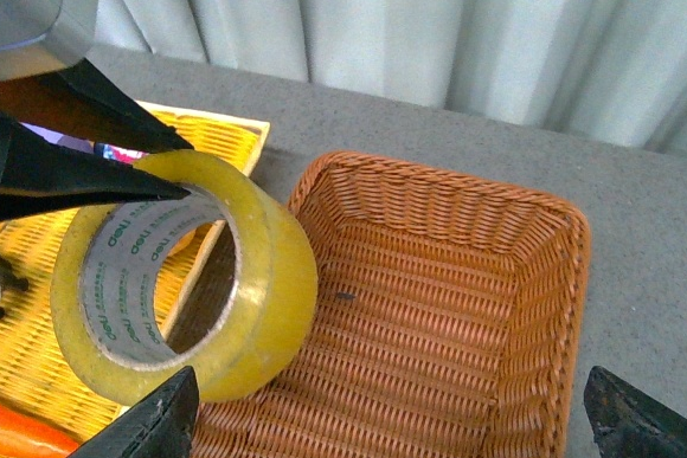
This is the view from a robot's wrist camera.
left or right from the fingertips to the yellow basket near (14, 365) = left
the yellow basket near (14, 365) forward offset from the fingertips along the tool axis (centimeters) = 23.1
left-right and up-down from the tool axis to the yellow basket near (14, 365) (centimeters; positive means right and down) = -29.0, 19.9
